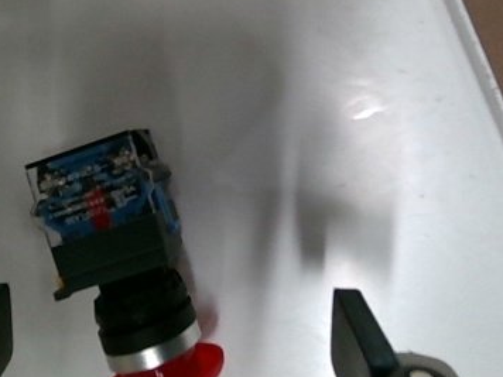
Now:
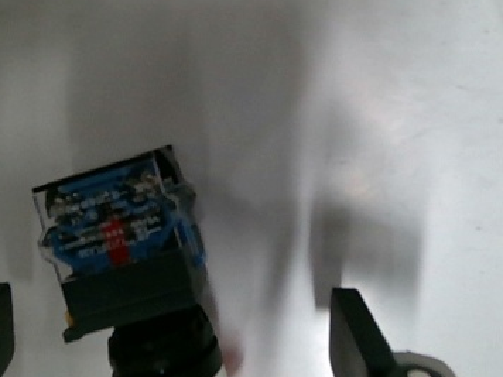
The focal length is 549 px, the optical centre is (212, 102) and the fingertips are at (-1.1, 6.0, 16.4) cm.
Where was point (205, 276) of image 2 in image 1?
[180, 243]
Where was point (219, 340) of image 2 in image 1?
[194, 301]
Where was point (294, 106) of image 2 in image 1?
[260, 94]
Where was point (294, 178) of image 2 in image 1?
[262, 160]
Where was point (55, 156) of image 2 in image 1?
[49, 139]
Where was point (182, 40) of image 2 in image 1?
[164, 35]
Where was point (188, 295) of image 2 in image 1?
[162, 255]
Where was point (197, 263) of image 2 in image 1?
[171, 229]
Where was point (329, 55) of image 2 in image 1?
[289, 48]
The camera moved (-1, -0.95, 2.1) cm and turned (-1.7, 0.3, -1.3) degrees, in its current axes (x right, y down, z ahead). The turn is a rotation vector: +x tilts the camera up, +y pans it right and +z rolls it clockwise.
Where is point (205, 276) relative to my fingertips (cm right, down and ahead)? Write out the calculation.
In image 1: (180, 243)
Lens distortion: small
Corrected for the turn = (180, 243) rotated by (1.7, -0.3, 1.3) degrees = (174, 225)
Disparity in y = 225 - 276 = -51 px
Pixels from centre = 225 - 102 = 123 px
Depth = (focal length * move down - pixels from centre * move ahead) / disparity = (549 * (-0.95) - 123 * 2.1) / (-51) = (-521.55 - 258.3) / (-51) = -779.85 / (-51) = 15.3 cm
Right of the camera = (x - centre x) * depth / focal length = (205 - 212) * 15.3 / 549 = -0.2 cm
Down from the camera = (y - centre y) * depth / focal length = (276 - 102) * 15.3 / 549 = 4.8 cm
Offset = (right, down, depth) - fingertips = (-0.2, 4.8, 15.3) - (-1.1, 6.0, 16.4) = (0.9, -1.2, -1.1) cm
Between the fingers? maybe
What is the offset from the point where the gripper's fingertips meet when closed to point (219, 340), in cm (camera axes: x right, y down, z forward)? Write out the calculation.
In image 1: (194, 301)
Lens distortion: small
Corrected for the turn = (194, 301) rotated by (1.7, -0.3, 1.3) degrees = (187, 282)
Disparity in y = 282 - 340 = -58 px
Pixels from centre = 282 - 102 = 180 px
Depth = (focal length * move down - pixels from centre * move ahead) / disparity = (549 * (-0.95) - 180 * 2.1) / (-58) = (-521.55 - 378) / (-58) = -899.55 / (-58) = 15.5 cm
Right of the camera = (x - centre x) * depth / focal length = (219 - 212) * 15.5 / 549 = 0.2 cm
Down from the camera = (y - centre y) * depth / focal length = (340 - 102) * 15.5 / 549 = 6.7 cm
Offset = (right, down, depth) - fingertips = (0.2, 6.7, 15.5) - (-1.1, 6.0, 16.4) = (1.3, 0.7, -0.9) cm
Between the fingers? yes
